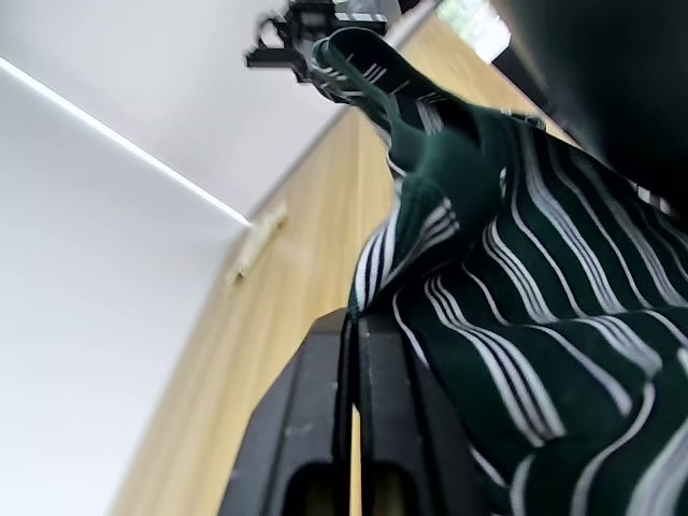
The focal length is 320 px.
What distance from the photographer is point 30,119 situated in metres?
0.857

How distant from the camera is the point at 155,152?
1.082 meters

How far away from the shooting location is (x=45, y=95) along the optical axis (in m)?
0.908

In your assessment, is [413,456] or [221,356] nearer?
[413,456]

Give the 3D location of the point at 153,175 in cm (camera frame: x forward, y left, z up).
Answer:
(106.4, 63.9, 34.0)

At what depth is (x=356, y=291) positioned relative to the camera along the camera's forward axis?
0.087m

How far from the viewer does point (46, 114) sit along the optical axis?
2.927 feet

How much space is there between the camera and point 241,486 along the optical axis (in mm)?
49

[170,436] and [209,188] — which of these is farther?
[209,188]

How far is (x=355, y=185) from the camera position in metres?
0.636

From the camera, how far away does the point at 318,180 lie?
818 mm

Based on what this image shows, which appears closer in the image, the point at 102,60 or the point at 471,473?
the point at 471,473

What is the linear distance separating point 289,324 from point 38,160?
0.857m

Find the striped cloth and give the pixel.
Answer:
[515, 258]

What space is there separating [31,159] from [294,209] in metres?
0.684

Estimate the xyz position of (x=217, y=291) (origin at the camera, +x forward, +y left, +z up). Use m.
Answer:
(0.957, 0.387, -0.035)

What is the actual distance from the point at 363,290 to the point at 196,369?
774mm

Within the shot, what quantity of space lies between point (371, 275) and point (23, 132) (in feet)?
3.929
